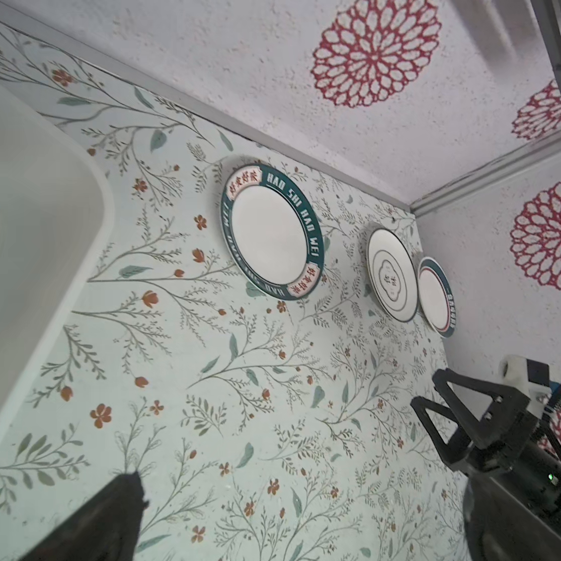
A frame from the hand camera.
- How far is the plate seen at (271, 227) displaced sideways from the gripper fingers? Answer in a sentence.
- To be in line with the plate seen at (271, 227), the fingertips should slide 36 mm left.
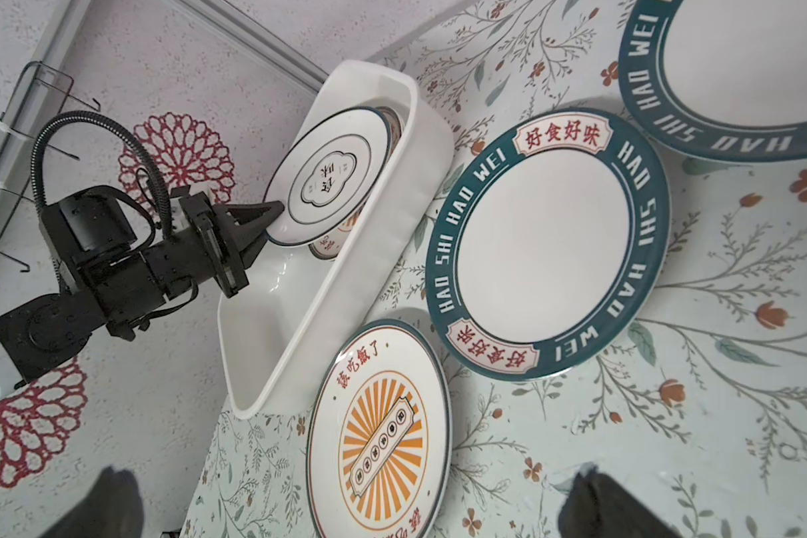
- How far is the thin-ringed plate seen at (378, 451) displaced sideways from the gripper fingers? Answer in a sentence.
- To be in line with the thin-ringed plate seen at (378, 451), the fingertips should slide 15 mm right.
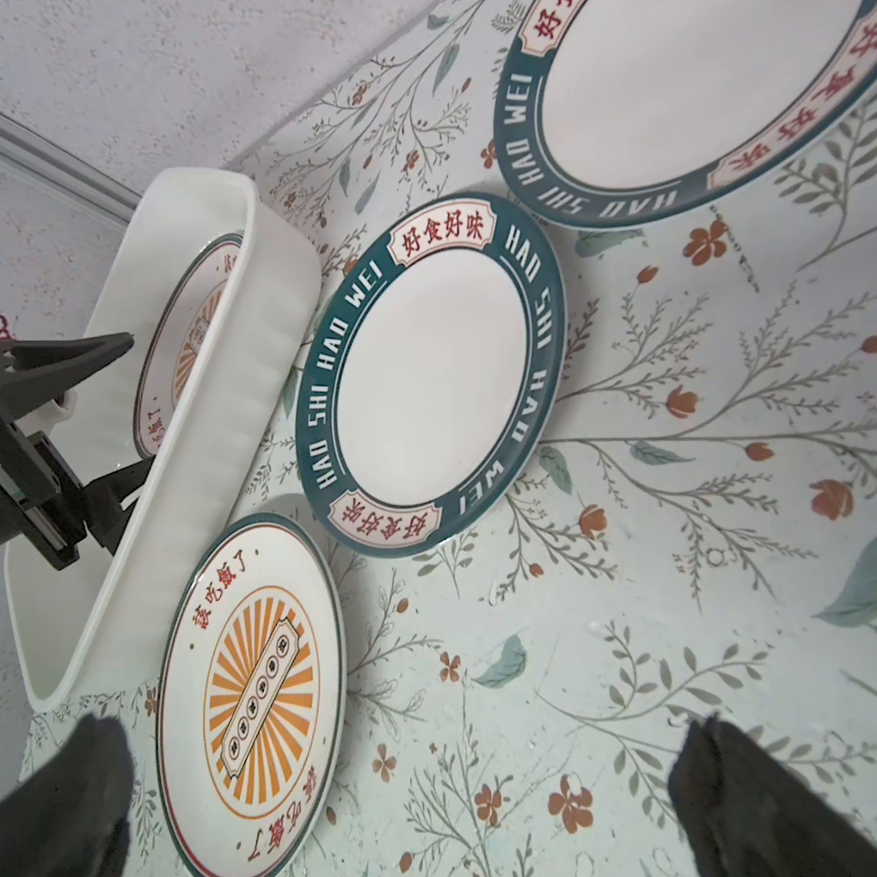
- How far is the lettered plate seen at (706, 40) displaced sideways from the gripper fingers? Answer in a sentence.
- To be in line with the lettered plate seen at (706, 40), the fingertips should slide 124 mm right.
